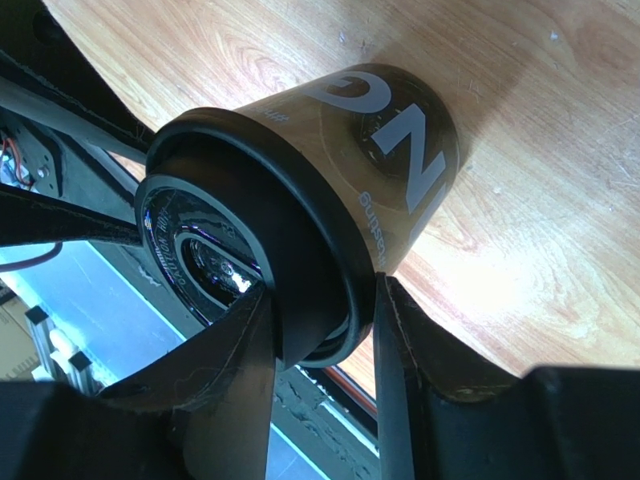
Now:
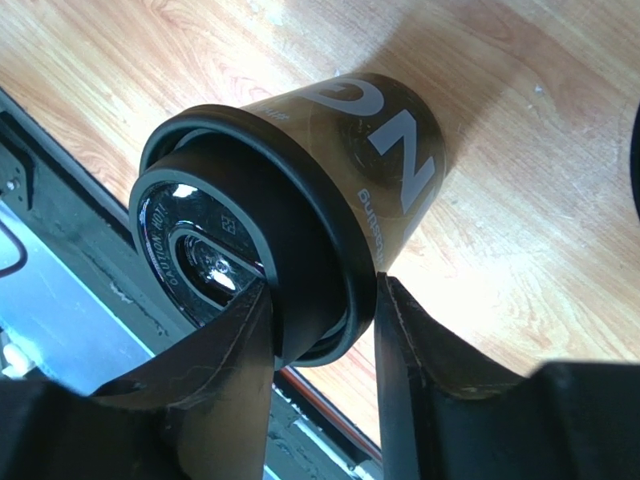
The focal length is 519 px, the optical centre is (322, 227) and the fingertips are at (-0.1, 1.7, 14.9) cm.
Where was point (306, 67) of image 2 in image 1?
[310, 31]
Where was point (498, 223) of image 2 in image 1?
[517, 188]
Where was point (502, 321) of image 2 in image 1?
[526, 295]
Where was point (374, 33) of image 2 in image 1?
out of view
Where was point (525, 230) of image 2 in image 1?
[546, 194]
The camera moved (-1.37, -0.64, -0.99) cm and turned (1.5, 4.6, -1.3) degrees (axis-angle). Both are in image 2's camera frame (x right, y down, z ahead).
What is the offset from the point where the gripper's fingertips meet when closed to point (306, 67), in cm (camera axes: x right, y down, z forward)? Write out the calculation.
Match in image 1: (310, 31)
Lens distortion: small
Corrected for the turn = (310, 31) rotated by (-1.5, -4.6, 1.3) degrees = (273, 45)
Parallax in x = 273 - 306 = -33 px
Pixels from centre = 273 - 322 = -49 px
Depth = (focal length × move right - pixels from centre × move ahead) / parallax = (519 × (-1.37) - (-49) × (-0.99)) / (-33) = (-711.03 - 48.51) / (-33) = -759.54 / (-33) = 23.0 cm
Right of the camera = (x - centre x) × depth / focal length = (306 - 322) × 23.0 / 519 = -0.7 cm
Down from the camera = (y - centre y) × depth / focal length = (67 - 227) × 23.0 / 519 = -7.1 cm
Offset = (right, down, depth) - fingertips = (-0.7, -7.1, 23.0) - (-0.1, 1.7, 14.9) = (-0.6, -8.8, 8.1) cm
Between the fingers? no
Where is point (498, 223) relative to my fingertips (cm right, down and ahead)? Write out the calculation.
Match in image 1: (517, 188)
Lens distortion: small
Corrected for the turn = (517, 188) rotated by (-1.5, -4.6, 1.3) degrees = (471, 206)
Parallax in x = 471 - 498 = -27 px
Pixels from centre = 471 - 322 = 149 px
Depth = (focal length × move right - pixels from centre × move ahead) / parallax = (519 × (-1.37) - 149 × (-0.99)) / (-27) = (-711.03 - (-147.51)) / (-27) = -563.52 / (-27) = 20.9 cm
Right of the camera = (x - centre x) × depth / focal length = (498 - 322) × 20.9 / 519 = 7.1 cm
Down from the camera = (y - centre y) × depth / focal length = (223 - 227) × 20.9 / 519 = -0.2 cm
Offset = (right, down, depth) - fingertips = (7.1, -0.2, 20.9) - (-0.1, 1.7, 14.9) = (7.2, -1.9, 6.0) cm
Between the fingers? no
